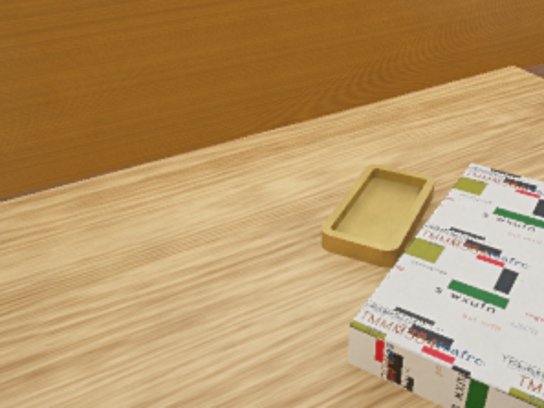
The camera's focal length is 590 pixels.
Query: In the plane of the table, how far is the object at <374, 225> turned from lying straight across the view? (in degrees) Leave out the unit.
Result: 61
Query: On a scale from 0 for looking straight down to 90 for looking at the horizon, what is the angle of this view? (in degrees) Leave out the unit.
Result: 55
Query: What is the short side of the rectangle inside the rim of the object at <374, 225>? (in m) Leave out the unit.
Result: 0.044
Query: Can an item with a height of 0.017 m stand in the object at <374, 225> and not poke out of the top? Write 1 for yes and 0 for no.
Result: 0
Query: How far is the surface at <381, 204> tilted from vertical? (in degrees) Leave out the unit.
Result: 90
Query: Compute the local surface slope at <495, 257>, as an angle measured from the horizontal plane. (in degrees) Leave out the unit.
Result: 0
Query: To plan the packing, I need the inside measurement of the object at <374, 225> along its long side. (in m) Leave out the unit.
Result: 0.090
